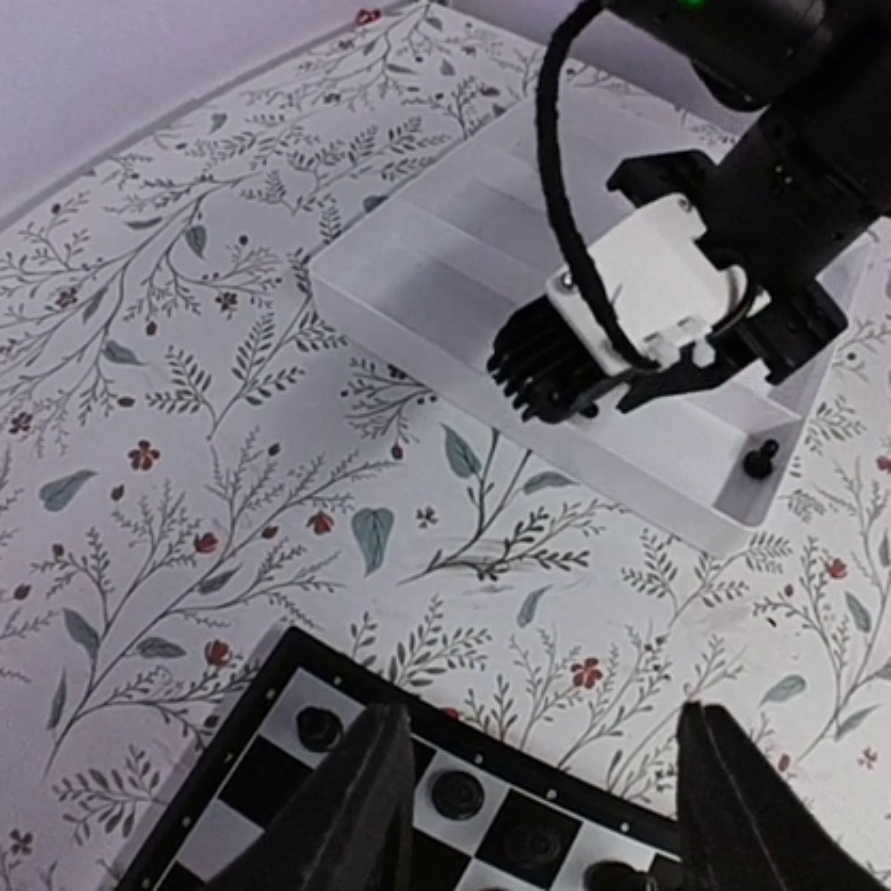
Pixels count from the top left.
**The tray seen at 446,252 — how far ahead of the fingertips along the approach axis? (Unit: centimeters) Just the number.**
36

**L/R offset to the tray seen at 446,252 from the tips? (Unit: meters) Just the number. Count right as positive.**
-0.06

